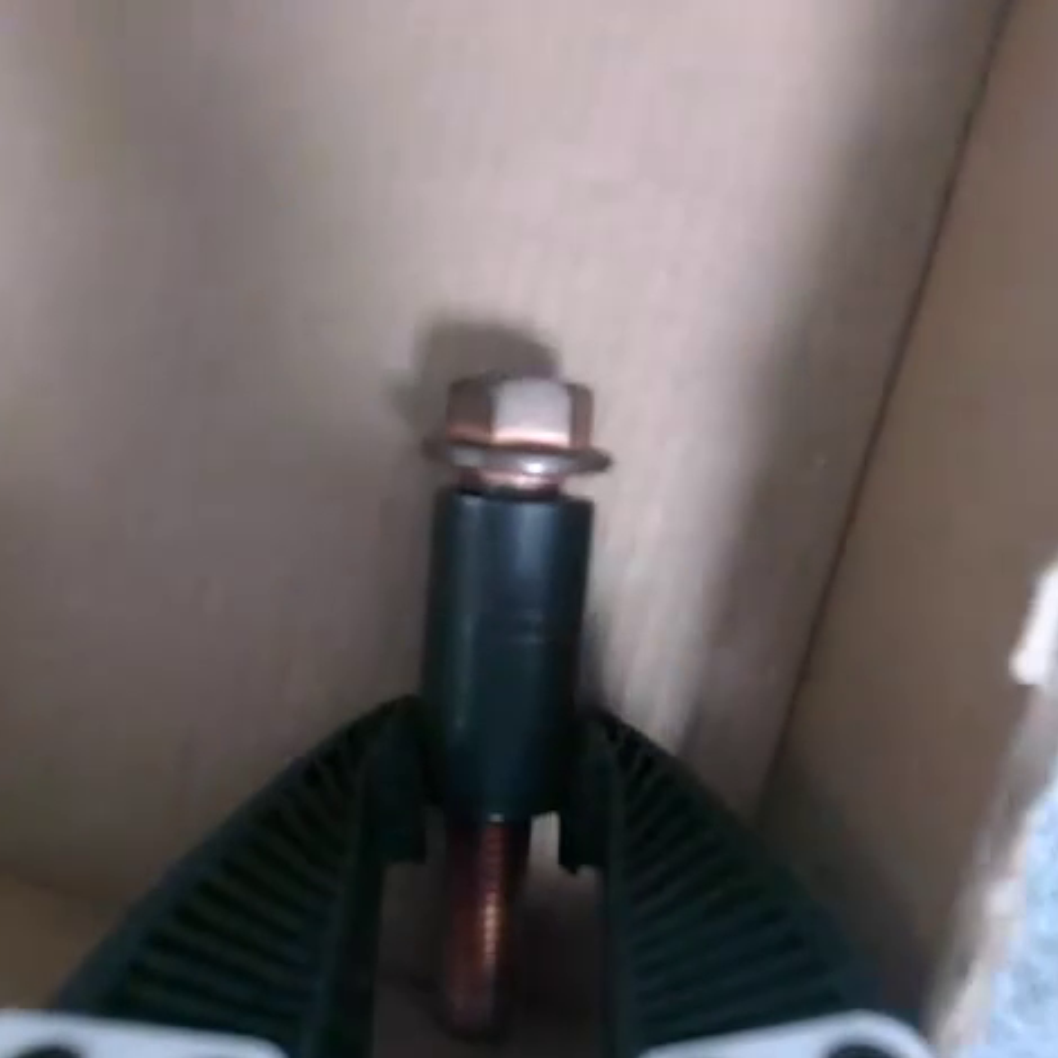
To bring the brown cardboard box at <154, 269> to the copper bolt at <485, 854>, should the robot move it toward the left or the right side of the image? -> right
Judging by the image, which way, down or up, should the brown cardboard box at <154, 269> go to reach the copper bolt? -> down
